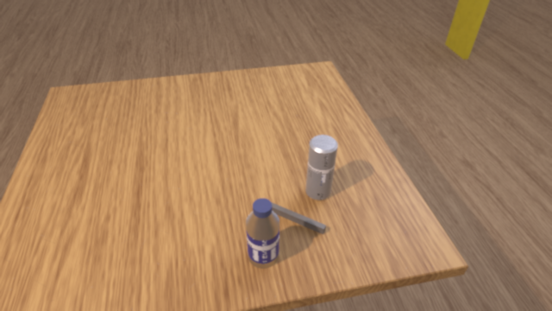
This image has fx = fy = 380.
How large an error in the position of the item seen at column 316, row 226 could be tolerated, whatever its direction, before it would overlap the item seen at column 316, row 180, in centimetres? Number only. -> 5.8
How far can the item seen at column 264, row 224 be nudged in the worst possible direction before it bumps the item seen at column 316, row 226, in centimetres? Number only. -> 6.6
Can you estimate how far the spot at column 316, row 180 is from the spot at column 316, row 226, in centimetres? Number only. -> 8.9
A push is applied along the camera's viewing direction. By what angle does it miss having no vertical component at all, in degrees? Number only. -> 41
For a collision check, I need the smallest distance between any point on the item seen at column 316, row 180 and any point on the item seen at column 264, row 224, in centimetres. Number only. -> 13.6
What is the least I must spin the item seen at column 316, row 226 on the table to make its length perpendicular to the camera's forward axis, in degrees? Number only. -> 29
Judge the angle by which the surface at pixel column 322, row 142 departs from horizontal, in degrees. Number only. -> 0
